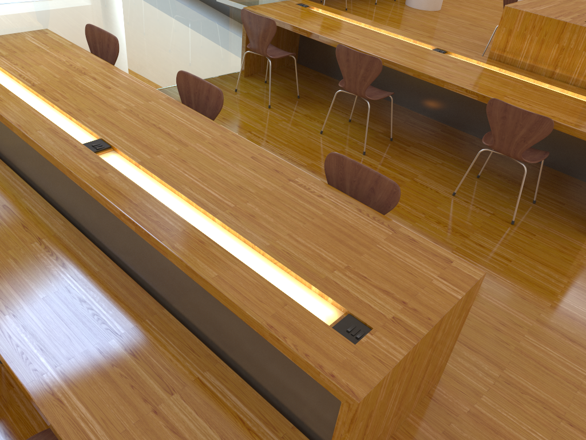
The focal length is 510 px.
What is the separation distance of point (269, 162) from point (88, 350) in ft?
3.45

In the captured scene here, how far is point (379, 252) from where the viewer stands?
1.82 meters

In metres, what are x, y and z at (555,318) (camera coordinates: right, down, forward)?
(1.30, 0.48, 2.51)

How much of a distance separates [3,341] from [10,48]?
2067 mm

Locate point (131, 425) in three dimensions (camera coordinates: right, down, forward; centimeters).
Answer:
(-48, 62, 152)

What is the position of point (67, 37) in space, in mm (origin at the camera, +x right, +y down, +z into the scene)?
(-1576, -1273, 3544)

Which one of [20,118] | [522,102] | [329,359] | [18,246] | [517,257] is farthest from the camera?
[522,102]

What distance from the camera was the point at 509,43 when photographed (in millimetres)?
3735

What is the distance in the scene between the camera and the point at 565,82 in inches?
141

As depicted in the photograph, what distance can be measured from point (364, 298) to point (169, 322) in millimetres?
732

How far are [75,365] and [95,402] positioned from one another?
17 centimetres

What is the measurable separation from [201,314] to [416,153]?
2.51 metres

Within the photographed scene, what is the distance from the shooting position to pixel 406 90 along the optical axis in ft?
14.4

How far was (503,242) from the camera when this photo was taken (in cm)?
298

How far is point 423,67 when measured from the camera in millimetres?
3528

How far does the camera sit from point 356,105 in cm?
441

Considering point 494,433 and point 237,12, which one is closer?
point 494,433

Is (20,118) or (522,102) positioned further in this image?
(522,102)

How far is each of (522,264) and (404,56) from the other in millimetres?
1734

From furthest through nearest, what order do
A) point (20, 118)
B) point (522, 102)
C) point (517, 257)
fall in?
point (522, 102), point (517, 257), point (20, 118)

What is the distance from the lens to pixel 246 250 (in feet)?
5.85

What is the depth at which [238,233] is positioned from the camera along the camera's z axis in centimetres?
182

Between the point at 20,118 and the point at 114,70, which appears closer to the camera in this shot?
the point at 20,118
